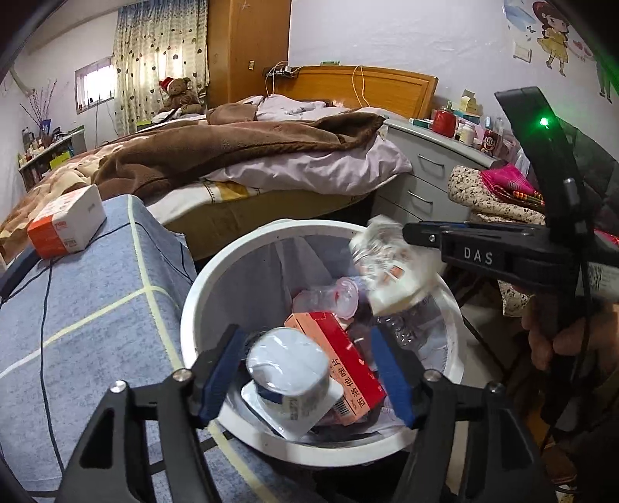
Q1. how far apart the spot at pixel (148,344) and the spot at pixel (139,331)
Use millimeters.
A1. about 17 millimeters

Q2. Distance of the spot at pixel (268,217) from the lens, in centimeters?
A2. about 68.4 centimeters

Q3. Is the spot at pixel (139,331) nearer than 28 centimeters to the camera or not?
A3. yep

